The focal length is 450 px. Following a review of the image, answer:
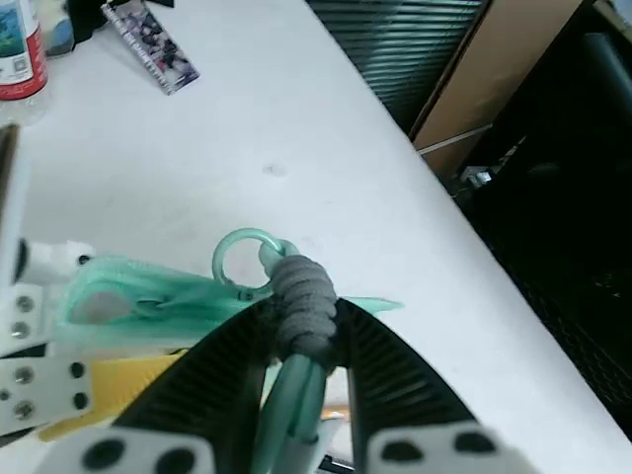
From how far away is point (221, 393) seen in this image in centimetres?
8.9

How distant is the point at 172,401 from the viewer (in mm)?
86
